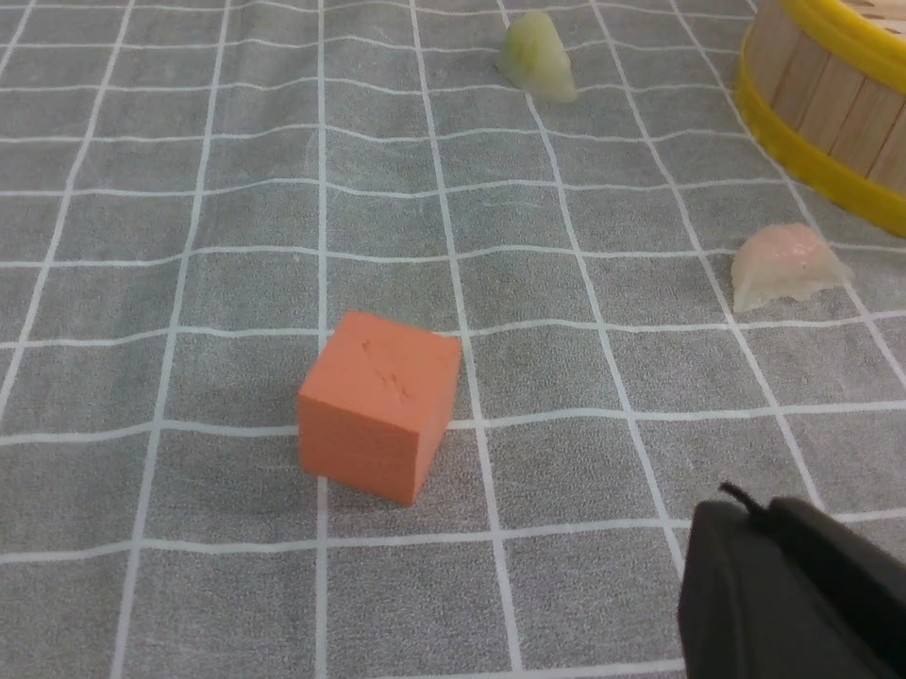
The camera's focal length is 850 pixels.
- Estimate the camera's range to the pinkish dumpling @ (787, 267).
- 320 millimetres
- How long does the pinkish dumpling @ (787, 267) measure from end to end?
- 42 millimetres
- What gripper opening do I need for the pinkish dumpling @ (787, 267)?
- 30 millimetres
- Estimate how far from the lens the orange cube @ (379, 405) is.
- 218 millimetres
